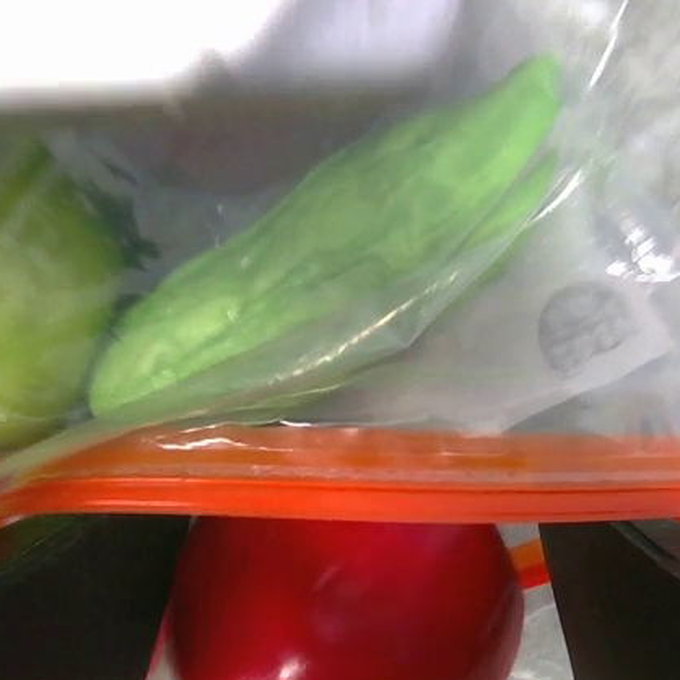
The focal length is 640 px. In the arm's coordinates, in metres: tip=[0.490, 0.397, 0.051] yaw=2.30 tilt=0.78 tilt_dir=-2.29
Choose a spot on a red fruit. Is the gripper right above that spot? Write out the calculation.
Red fruit: at (344, 649)
Spot straight below the gripper: (360, 466)
Error right in the picture ≈ 0.004 m
Error up in the picture ≈ -0.022 m
Picture right, in the arm's axes = (cos(yaw), sin(yaw)) = (cos(2.30), sin(2.30)) = (-0.666, 0.746)
Picture up, in the arm's axes = (-sin(yaw), cos(yaw)) = (-0.746, -0.666)
Move = error right × picture right + error up × picture up = 0.004 × (-0.666, 0.746) + (-0.022) × (-0.746, -0.666) = (0.014, 0.018) m
Target = tip + move = (0.490, 0.397) + (0.014, 0.018) = (0.504, 0.415) m
Distance to move = √(0.014² + 0.018²) = 0.023 m
Lined up (within 0.02 m)? 0.023 ≥ 0.02, so no
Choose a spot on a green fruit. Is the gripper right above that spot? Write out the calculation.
Green fruit: at (383, 215)
Spot straight below the gripper: (360, 466)
Error right in the picture ≈ 0.002 m
Error up in the picture ≈ 0.060 m
Picture right, in the arm's axes = (cos(yaw), sin(yaw)) = (cos(2.30), sin(2.30)) = (-0.666, 0.746)
Picture up, in the arm's axes = (-sin(yaw), cos(yaw)) = (-0.746, -0.666)
Move = error right × picture right + error up × picture up = 0.002 × (-0.666, 0.746) + 0.060 × (-0.746, -0.666) = (-0.046, -0.038) m
Target = tip + move = (0.490, 0.397) + (-0.046, -0.038) = (0.444, 0.359) m
Distance to move = √((-0.046)² + (-0.038)²) = 0.060 m
Lined up (within 0.02 m)? 0.060 ≥ 0.02, so no
